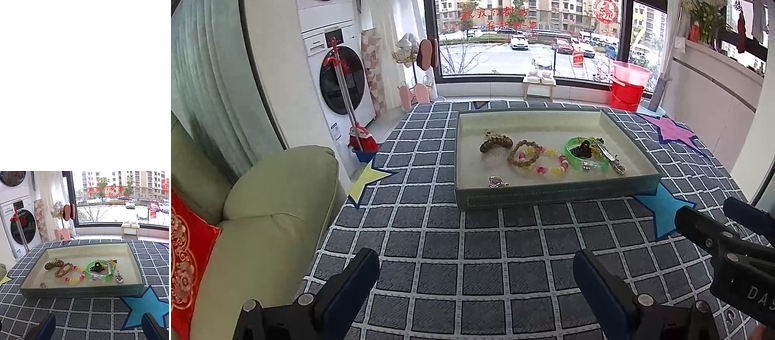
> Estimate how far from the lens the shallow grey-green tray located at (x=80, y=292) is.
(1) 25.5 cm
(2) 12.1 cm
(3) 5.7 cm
(1) 25.5 cm
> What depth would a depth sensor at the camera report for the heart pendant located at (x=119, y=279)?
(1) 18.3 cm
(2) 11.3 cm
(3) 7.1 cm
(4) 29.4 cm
(4) 29.4 cm
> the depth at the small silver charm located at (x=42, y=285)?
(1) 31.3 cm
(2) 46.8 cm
(1) 31.3 cm
